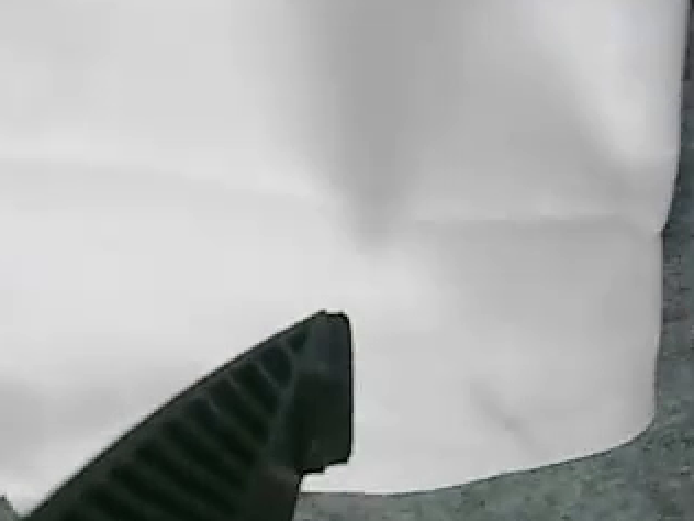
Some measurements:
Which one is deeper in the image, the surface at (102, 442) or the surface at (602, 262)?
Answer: the surface at (102, 442)
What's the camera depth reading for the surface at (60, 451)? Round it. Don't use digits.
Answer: twenty-one centimetres
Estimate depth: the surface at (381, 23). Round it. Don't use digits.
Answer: fifteen centimetres
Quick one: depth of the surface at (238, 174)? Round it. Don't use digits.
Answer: sixteen centimetres
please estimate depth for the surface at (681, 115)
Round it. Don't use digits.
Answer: sixteen centimetres
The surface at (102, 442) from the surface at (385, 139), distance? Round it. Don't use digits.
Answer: nine centimetres
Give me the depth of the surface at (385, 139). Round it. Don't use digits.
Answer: sixteen centimetres
